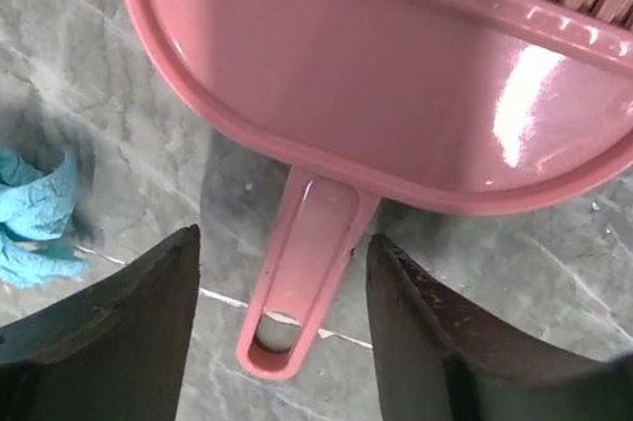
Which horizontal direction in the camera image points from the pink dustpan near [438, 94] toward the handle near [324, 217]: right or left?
Left
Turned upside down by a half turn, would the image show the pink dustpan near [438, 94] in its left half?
Yes
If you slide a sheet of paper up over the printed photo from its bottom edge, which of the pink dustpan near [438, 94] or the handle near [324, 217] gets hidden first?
The handle
